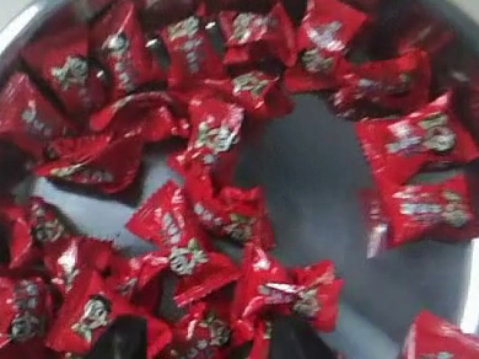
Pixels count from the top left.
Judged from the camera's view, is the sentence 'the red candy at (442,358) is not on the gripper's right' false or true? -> false
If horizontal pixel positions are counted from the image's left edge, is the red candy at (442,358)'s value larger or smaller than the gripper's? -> larger
